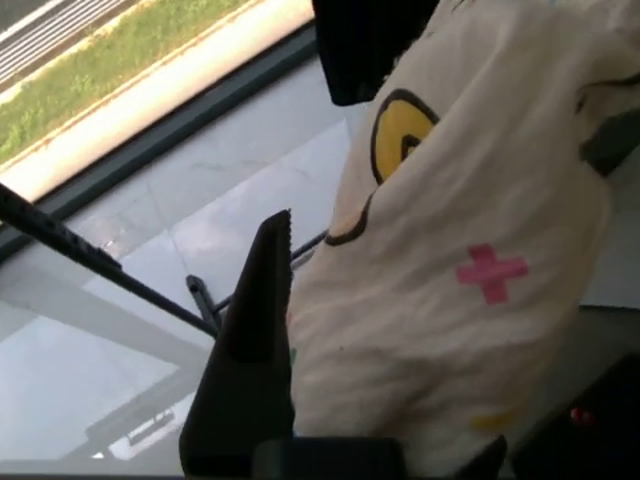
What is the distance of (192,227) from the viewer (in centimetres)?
105.2

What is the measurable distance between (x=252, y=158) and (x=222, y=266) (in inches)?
11.64

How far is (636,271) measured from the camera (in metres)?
0.898

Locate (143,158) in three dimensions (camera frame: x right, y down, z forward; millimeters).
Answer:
(-471, -219, 1125)

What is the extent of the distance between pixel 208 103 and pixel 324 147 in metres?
0.348

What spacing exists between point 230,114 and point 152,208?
13.11 inches

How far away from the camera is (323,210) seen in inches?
40.60

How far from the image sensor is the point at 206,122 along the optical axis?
116.8 centimetres

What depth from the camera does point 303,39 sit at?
1.196m

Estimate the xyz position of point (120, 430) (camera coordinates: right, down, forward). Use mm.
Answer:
(-414, 395, 866)

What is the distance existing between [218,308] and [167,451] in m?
0.303

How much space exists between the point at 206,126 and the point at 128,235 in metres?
0.362

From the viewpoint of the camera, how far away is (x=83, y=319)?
0.979 m

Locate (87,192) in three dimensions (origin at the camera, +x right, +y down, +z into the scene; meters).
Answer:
(-0.612, -0.125, 1.093)

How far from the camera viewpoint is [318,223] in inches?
40.10

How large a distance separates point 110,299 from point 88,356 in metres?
0.137

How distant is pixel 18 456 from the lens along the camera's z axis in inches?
33.86

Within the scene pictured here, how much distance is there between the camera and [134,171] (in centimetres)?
113.0
